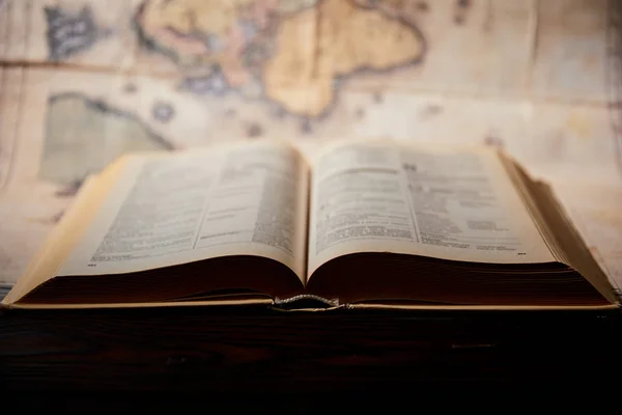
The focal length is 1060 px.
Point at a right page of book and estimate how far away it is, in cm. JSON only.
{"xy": [418, 205], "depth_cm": 71.8}
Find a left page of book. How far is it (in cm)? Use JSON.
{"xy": [198, 211], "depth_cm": 71.4}
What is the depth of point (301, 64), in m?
0.91
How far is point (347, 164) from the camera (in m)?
0.76
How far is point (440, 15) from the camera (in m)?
0.92
